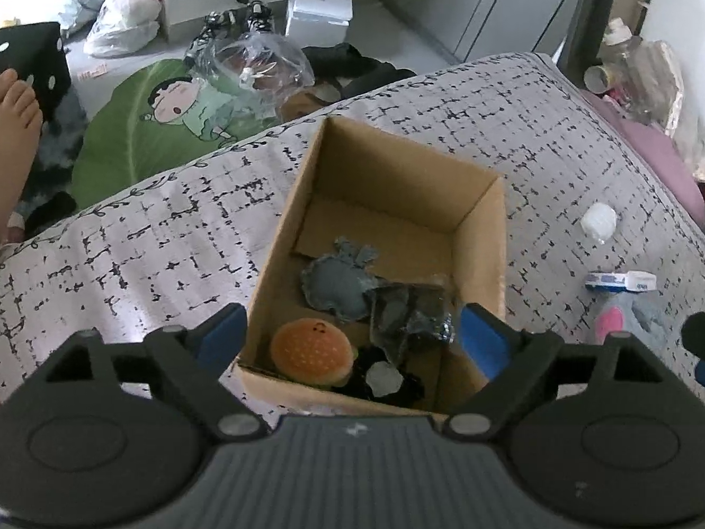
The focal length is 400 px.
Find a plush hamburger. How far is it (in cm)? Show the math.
Pixel: (310, 350)
Opposite edges: (271, 341), (353, 362)
Apparent size = √((353 - 271)² + (362 - 341)²) = 85 px
Physical size ≈ 5.7 cm
Distance = focal length × physical size / apparent size = 400 × 5.7 / 85 = 26.8 cm
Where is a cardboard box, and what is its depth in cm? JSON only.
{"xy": [428, 209], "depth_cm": 34.6}
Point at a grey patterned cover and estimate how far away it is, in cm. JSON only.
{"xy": [169, 249], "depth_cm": 29.7}
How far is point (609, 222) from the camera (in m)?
0.398
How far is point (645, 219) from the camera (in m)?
0.455
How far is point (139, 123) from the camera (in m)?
0.900
